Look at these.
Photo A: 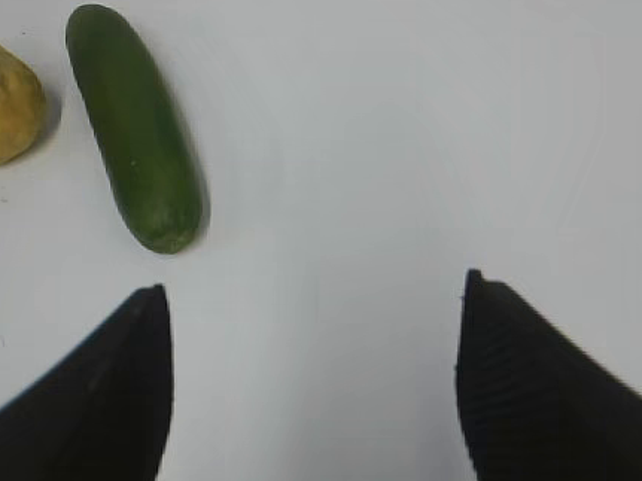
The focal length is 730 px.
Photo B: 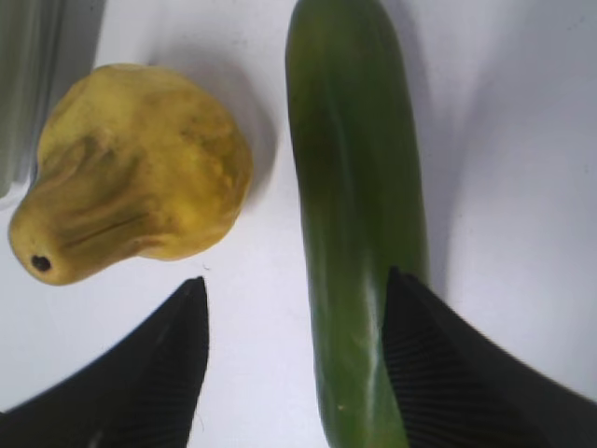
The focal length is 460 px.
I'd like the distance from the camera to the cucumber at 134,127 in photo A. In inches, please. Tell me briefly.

14.4 inches, roughly.

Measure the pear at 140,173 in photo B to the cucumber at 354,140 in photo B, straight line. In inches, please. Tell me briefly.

About 2.6 inches, straight-line.

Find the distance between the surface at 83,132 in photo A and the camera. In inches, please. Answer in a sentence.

It's about 16.3 inches away.

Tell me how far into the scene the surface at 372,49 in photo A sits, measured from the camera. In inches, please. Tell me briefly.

17.6 inches, roughly.

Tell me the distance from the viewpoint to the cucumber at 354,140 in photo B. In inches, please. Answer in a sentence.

It's about 5.5 inches away.

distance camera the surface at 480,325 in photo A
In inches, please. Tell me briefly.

About 4.3 inches.

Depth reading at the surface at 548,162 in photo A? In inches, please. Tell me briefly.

Looks like 15.8 inches.

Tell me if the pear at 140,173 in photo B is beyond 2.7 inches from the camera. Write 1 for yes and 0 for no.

1

